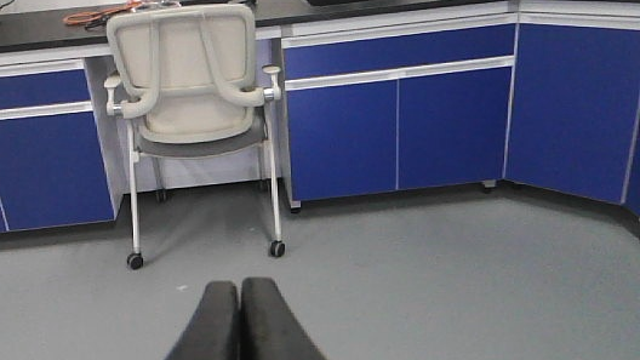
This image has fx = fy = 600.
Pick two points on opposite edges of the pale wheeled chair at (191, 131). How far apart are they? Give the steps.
True span ≈ 50.4 cm
Edge pixels: (126, 137), (274, 125)
Apparent span = √((274 - 126)² + (137 - 125)²) = 148 px
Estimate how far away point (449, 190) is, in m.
2.289
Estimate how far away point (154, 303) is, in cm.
181.6
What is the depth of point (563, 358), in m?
1.453
